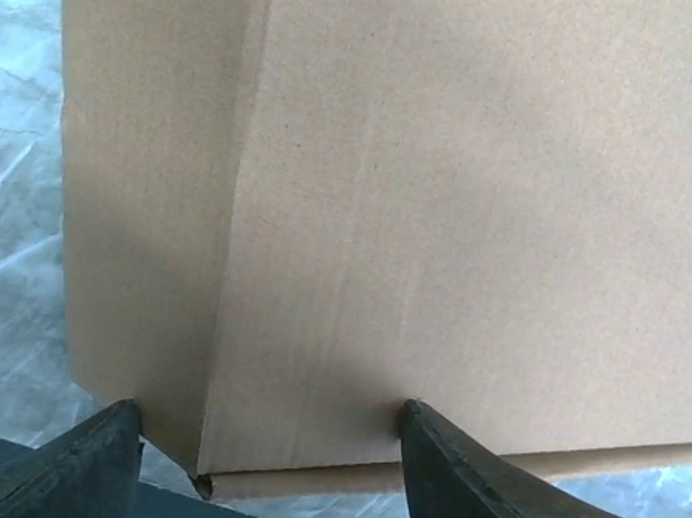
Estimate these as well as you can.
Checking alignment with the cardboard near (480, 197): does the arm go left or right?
Right.

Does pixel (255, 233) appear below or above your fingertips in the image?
Above.

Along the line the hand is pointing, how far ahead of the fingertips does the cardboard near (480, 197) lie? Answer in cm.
Around 3.0 cm.

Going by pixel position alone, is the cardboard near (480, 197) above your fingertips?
Yes.

